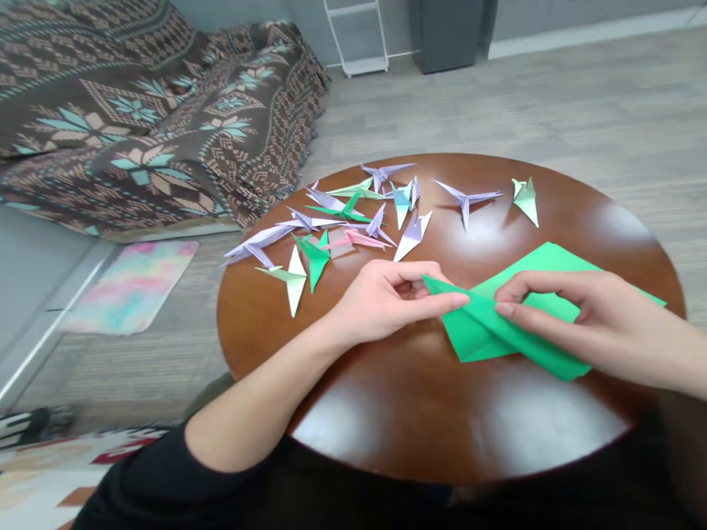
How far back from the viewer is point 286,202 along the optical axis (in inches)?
17.85

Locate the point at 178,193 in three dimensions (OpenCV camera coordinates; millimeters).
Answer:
(-701, -393, 1126)

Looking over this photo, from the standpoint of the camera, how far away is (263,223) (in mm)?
430

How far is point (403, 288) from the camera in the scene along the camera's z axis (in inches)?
8.27

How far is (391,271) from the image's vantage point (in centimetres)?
18.1

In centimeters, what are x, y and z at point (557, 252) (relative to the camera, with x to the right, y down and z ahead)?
(26.0, -2.1, 25.4)

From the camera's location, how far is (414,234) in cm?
32.5

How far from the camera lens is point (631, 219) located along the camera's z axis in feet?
0.822

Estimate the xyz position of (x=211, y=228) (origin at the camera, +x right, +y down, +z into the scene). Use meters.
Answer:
(-0.709, -0.253, 1.368)

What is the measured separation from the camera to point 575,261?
0.238 metres

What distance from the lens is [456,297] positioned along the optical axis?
16.0cm

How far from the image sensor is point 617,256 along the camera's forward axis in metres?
0.234
